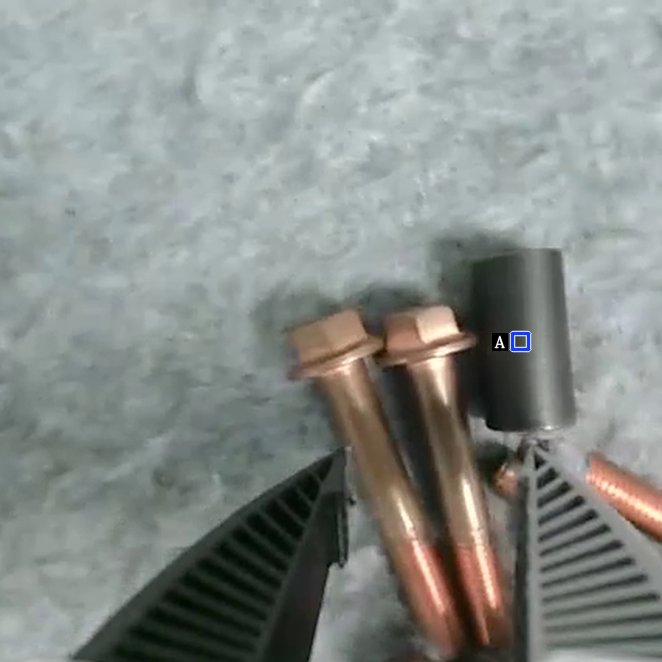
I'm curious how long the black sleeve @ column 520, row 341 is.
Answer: It's 0.033m long.
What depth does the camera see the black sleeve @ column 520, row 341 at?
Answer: Around 0.129m.
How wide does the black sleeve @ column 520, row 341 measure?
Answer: The black sleeve @ column 520, row 341: about 0.017m.
